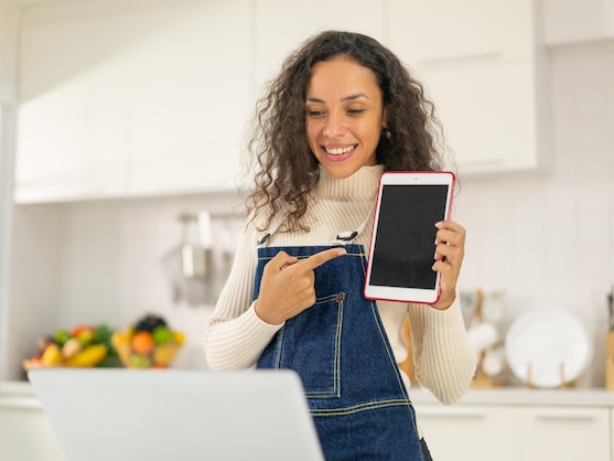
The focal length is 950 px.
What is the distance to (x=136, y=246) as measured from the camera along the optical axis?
4.11 m

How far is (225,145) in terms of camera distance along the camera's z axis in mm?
3598

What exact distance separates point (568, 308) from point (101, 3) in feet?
7.24

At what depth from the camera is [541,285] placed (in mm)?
3414

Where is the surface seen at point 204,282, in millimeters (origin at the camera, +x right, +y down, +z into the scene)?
(-425, 217, 3920)

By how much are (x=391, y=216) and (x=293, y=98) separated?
26cm

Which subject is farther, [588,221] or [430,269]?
[588,221]

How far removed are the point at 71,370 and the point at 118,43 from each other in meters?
3.11

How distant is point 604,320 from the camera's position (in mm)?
3300

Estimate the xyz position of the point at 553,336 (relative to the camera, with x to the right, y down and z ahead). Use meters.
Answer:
(0.85, 0.37, 3.25)

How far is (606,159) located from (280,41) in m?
1.26

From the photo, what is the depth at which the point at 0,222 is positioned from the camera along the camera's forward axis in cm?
394

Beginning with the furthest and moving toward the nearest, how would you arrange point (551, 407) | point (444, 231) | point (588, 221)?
point (588, 221) → point (551, 407) → point (444, 231)

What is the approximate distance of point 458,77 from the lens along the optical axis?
3252 millimetres

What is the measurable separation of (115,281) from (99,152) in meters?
0.63

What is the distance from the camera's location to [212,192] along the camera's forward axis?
3.73 metres

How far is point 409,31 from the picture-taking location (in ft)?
11.0

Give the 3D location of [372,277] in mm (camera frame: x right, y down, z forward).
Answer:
(93, 67, 1351)

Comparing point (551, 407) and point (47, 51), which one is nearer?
point (551, 407)

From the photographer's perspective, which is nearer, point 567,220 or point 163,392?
point 163,392

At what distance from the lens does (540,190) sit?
3433mm

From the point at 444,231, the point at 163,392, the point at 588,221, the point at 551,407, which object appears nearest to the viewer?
the point at 163,392

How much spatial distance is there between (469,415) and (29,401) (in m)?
1.63
